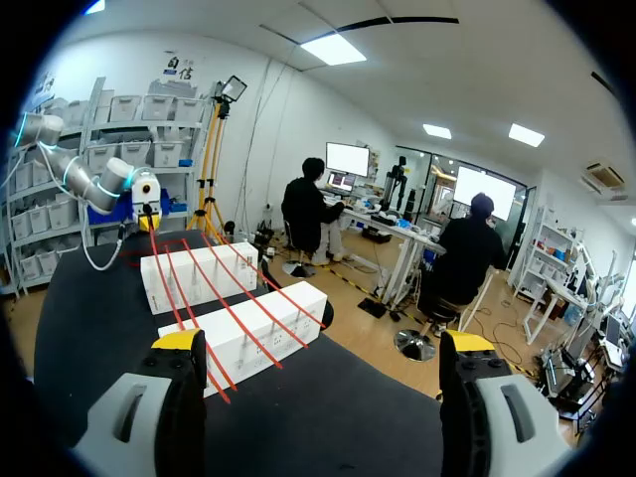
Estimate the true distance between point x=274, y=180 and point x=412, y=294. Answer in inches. 95.0 in
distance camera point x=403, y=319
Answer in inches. 68.4 in
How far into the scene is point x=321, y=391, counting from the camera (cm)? 28.3 cm
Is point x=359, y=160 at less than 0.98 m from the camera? no
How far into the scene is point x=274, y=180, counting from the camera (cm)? 293.1 cm
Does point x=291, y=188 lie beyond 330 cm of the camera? no
